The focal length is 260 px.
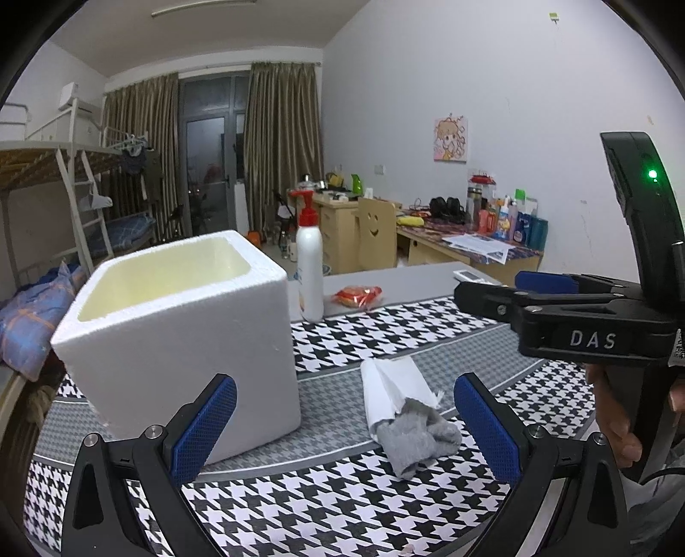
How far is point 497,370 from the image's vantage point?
0.306m

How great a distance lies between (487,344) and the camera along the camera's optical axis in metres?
0.360

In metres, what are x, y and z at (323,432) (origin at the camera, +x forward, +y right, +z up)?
(0.234, -0.021, -0.131)

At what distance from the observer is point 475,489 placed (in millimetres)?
166

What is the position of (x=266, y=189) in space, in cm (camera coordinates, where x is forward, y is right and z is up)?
(336.6, -110.3, 152.2)

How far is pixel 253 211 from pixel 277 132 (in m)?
1.208

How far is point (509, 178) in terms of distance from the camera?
1.044 metres

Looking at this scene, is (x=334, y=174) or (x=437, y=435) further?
(x=334, y=174)

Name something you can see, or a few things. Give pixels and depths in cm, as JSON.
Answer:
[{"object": "open-topped white foam box", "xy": [180, 339], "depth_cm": 13.4}, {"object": "white paper-like wrapper", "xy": [392, 390], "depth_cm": 24.8}, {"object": "crumpled grey sock", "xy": [422, 437], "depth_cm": 19.5}]

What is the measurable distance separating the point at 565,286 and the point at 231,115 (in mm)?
4149

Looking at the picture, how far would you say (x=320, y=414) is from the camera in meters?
0.254

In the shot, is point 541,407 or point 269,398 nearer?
point 269,398

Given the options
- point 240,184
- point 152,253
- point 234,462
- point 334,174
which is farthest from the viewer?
point 240,184

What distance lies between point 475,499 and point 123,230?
142.30 inches

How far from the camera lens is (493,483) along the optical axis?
6.57 inches

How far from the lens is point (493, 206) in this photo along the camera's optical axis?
1.116 metres

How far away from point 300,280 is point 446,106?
163.1cm

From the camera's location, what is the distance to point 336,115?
2.770m
